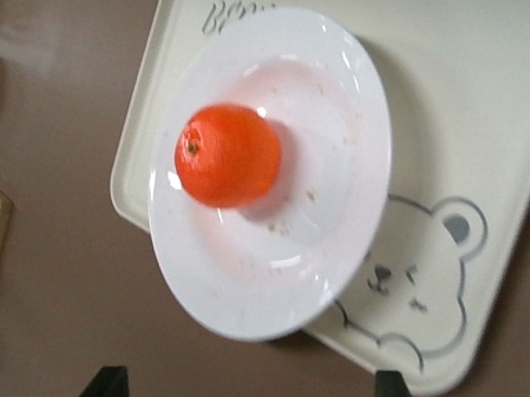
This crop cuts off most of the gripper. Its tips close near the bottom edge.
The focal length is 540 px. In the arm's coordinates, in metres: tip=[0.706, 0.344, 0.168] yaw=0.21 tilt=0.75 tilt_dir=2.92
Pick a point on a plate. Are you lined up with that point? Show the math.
Plate: pixel (328, 264)
Where the gripper would land, going straight down: (463, 345)
Offset right in the image ≈ -0.079 m
Offset up in the image ≈ 0.046 m
Image right, in the arm's axes = (cos(yaw), sin(yaw)) = (cos(0.21), sin(0.21)) = (0.978, 0.208)
Image up, in the arm's axes = (-sin(yaw), cos(yaw)) = (-0.208, 0.978)
Move = offset right * image right + offset up * image up = -0.079 * (0.978, 0.208) + 0.046 * (-0.208, 0.978) = (-0.087, 0.029) m
Target = tip + move = (0.706, 0.344) + (-0.087, 0.029) = (0.619, 0.373) m
Length of the move = sqrt((-0.087)^2 + 0.029^2) = 0.092 m
Lined up (within 0.02 m)? 0.092 >= 0.02, so no
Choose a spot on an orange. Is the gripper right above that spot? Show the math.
Orange: pixel (227, 154)
Where the gripper would land, going straight down: (463, 345)
Offset right in the image ≈ -0.129 m
Offset up in the image ≈ 0.119 m
Image right, in the arm's axes = (cos(yaw), sin(yaw)) = (cos(0.21), sin(0.21)) = (0.978, 0.208)
Image up, in the arm's axes = (-sin(yaw), cos(yaw)) = (-0.208, 0.978)
Move = offset right * image right + offset up * image up = -0.129 * (0.978, 0.208) + 0.119 * (-0.208, 0.978) = (-0.151, 0.090) m
Target = tip + move = (0.706, 0.344) + (-0.151, 0.090) = (0.555, 0.434) m
Length of the move = sqrt((-0.151)^2 + 0.090^2) = 0.176 m
Lined up (within 0.02 m)? 0.176 >= 0.02, so no
